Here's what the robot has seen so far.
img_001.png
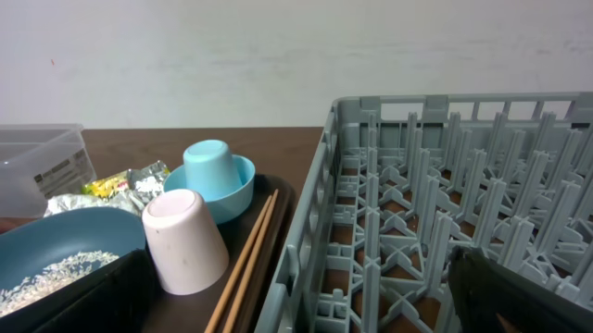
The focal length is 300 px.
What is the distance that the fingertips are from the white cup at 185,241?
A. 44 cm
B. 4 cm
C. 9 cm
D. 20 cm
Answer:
D
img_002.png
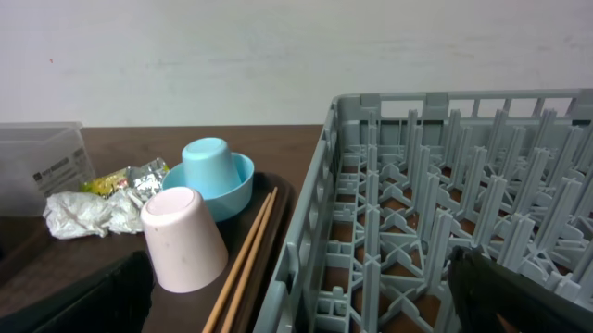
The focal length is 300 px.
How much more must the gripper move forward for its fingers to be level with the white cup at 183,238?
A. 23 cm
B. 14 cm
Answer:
B
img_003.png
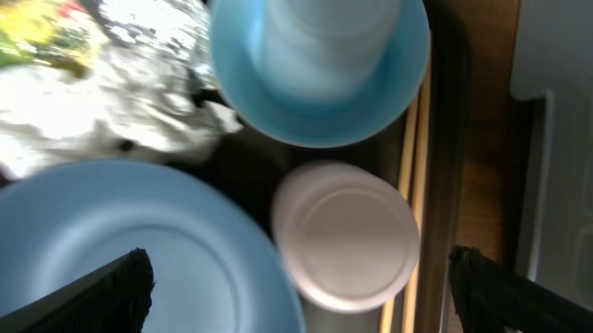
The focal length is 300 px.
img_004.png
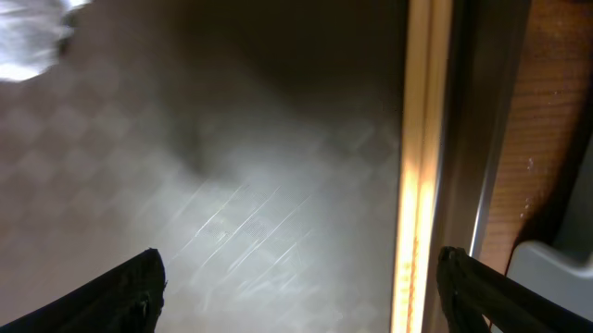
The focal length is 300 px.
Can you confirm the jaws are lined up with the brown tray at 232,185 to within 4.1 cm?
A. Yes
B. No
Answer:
A
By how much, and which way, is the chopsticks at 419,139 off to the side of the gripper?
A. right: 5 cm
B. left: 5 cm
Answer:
A
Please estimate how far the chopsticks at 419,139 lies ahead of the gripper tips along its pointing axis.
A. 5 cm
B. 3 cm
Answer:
A
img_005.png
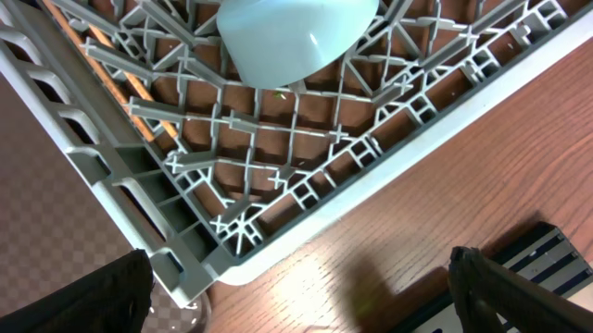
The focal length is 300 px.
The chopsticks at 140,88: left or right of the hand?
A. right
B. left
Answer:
B
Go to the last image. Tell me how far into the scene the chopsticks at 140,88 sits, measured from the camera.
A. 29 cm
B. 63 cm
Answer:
A
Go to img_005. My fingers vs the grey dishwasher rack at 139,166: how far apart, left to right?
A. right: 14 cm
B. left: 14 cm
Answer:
B
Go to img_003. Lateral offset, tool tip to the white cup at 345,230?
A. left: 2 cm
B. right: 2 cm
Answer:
B
